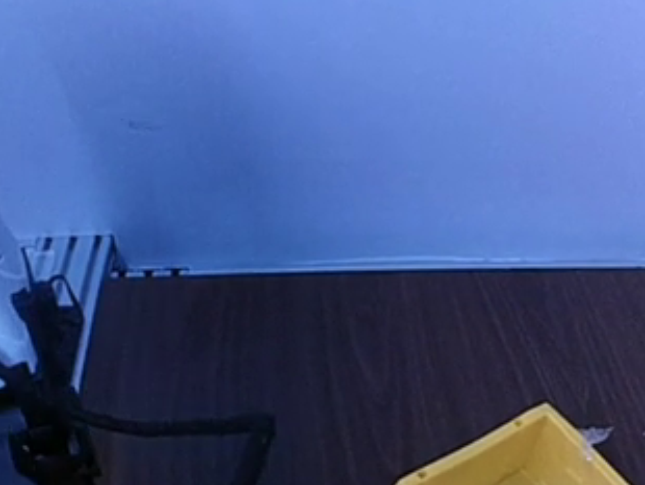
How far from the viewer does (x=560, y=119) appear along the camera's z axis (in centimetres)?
71.9

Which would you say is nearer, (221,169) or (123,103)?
(123,103)

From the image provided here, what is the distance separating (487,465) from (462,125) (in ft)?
1.19

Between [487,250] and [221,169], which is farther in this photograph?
[487,250]

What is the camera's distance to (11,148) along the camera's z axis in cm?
69.3

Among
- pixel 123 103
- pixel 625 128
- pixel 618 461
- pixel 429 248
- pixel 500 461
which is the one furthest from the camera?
pixel 429 248

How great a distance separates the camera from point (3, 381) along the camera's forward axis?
30.4 centimetres

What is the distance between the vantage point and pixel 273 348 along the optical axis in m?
0.66

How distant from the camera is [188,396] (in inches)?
23.83

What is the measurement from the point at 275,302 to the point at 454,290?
0.19 meters

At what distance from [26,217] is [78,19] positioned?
0.801ft

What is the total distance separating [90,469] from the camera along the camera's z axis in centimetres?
33.2

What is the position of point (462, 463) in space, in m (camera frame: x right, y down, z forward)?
(0.098, 0.154, 0.472)

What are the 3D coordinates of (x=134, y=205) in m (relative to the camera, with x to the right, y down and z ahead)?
(-0.205, -0.043, 0.753)

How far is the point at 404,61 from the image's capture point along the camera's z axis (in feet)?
2.20

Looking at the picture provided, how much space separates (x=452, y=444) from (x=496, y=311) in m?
0.18

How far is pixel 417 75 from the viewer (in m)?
0.68
